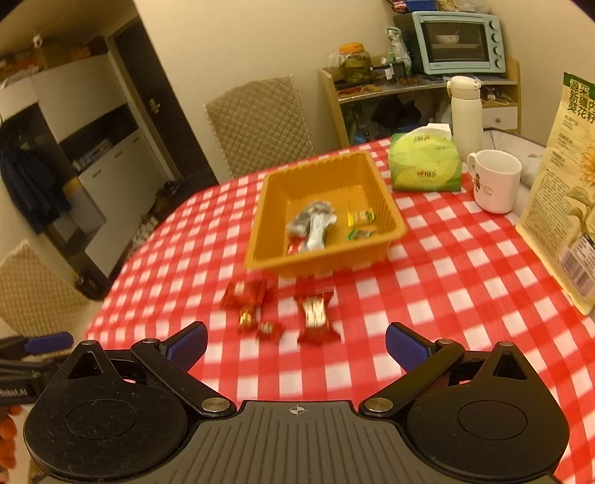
### One person says the green tissue pack is left of the broader red packet at 319,331 in the camera view; another says right. Which word did the correct person use: left or right?
right

### Relative to the white mug, is the camera's pointing error a rightward one?
no

### The broader red packet at 319,331 is not as close as the green tissue pack to which side edge of the photo, left or right?
right

### Zoomed in at the top of this image and scrolling down, which of the green tissue pack or the broader red packet at 319,331 comes into view first?
the green tissue pack

### Is a left pan the correct fix for the white mug being off-centre?
no

### Suppose a drawer is sized exactly for the orange tray at 350,182. Could the white mug go in it?
yes

